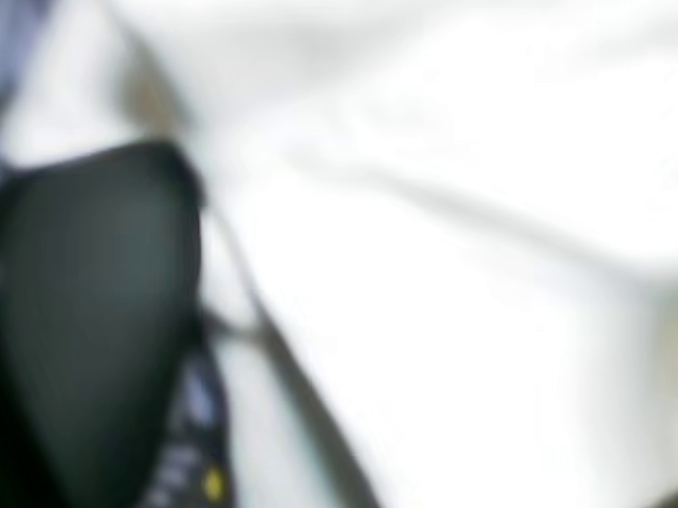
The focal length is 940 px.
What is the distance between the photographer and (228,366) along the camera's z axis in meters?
0.155

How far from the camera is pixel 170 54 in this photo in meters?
0.128

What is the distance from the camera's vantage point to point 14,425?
7.9 cm

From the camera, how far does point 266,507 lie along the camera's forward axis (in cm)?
17.4

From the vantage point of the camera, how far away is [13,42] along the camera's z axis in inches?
5.44
